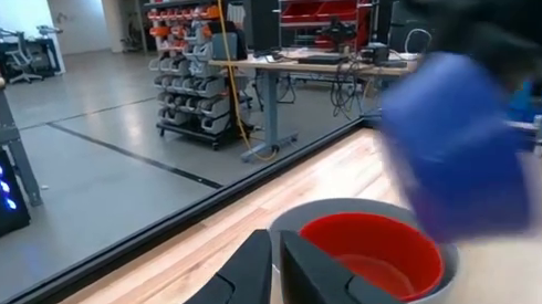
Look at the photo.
Question: My camera shows the red bowl at <372, 255>; should I move up or down in this frame to point straight at it?
Answer: down

Question: Advance the TCP 10 centimeters along its approach direction: would it remain short of the red bowl at <372, 255>?
Answer: Yes.

Question: Lateral shift needed to align the end effector with the red bowl at <372, 255>? In centimetres, please.
Answer: 11.3 right

